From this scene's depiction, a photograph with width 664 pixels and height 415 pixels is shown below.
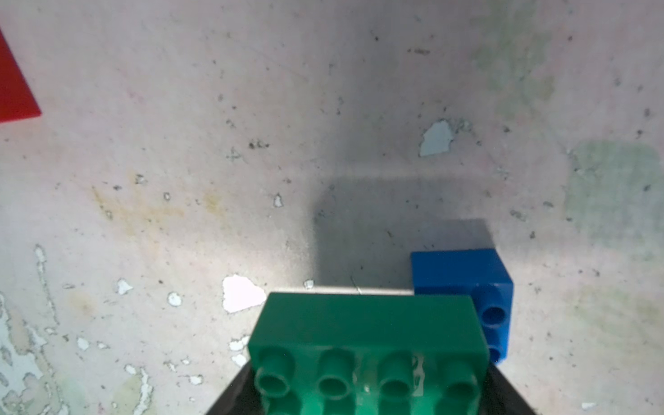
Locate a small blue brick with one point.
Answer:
(463, 275)

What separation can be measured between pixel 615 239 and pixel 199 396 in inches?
7.97

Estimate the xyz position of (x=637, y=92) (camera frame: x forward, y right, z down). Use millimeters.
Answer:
(81, 91, -32)

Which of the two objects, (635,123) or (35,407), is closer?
(635,123)

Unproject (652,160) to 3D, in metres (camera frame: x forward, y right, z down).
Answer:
(0.087, 0.103, -0.014)

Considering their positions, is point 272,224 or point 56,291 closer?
point 272,224

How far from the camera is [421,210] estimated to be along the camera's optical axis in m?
0.11

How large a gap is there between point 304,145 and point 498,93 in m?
0.07

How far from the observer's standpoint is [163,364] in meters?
0.17

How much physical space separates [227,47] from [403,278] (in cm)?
9.9

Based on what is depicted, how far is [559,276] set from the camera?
0.357ft

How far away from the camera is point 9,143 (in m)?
0.13

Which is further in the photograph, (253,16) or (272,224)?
(272,224)

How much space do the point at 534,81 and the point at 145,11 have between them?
0.12 m

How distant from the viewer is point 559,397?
0.13m

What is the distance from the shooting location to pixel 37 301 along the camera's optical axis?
0.16m

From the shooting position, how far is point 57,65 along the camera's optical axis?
111mm

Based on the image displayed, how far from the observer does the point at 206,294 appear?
0.14 meters

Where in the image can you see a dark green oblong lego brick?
[367,338]
